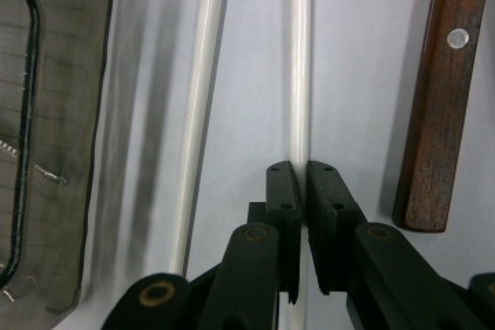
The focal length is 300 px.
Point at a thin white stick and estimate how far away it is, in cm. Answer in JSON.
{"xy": [183, 219], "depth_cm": 11.6}
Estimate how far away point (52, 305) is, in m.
0.11
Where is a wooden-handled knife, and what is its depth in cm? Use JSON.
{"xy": [446, 68], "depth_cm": 9.1}
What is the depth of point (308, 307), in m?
0.11
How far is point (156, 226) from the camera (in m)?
0.12
